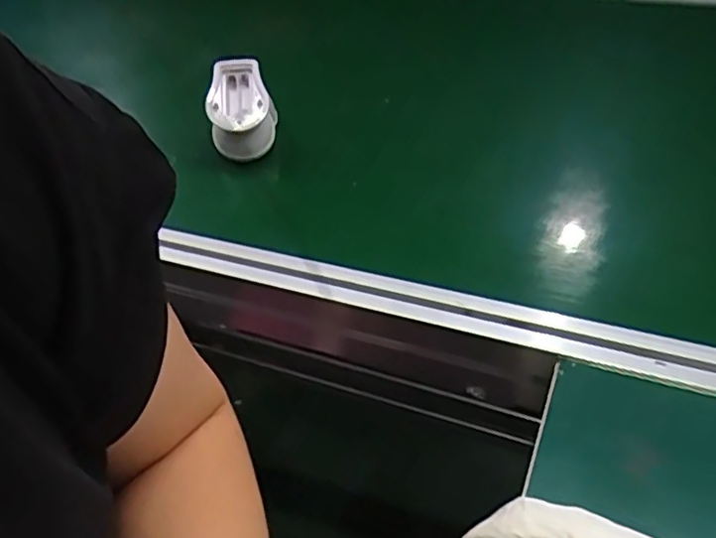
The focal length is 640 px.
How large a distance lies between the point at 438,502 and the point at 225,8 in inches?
39.23

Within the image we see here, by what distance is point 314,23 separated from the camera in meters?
1.070

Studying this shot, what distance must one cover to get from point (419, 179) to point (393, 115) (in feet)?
0.347

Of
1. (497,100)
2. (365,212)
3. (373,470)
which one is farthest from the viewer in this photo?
(373,470)

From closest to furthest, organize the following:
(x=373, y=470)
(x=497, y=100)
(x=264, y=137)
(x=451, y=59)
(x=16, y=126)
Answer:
(x=16, y=126)
(x=264, y=137)
(x=497, y=100)
(x=451, y=59)
(x=373, y=470)

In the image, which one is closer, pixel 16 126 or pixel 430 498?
pixel 16 126

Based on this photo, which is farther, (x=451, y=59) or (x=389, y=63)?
(x=389, y=63)

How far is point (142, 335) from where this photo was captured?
10.81 inches

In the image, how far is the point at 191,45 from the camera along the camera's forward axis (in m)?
1.230

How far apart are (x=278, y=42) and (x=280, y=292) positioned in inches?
30.15

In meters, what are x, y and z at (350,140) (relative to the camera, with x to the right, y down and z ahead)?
(-0.012, -0.212, 1.053)

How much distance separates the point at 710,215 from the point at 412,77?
18.26 inches

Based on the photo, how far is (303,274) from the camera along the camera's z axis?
49.6 centimetres

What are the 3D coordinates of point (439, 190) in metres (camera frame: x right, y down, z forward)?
(0.120, -0.115, 0.935)

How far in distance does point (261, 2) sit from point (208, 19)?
123mm

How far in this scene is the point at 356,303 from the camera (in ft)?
1.546

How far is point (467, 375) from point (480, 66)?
0.457 metres

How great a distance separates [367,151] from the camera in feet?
3.377

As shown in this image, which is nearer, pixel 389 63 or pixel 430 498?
pixel 389 63

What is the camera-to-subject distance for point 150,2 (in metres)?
1.248

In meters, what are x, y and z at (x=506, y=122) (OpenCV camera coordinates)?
(0.175, -0.172, 0.752)

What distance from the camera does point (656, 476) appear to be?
18.15 inches

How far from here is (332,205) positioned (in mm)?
1138
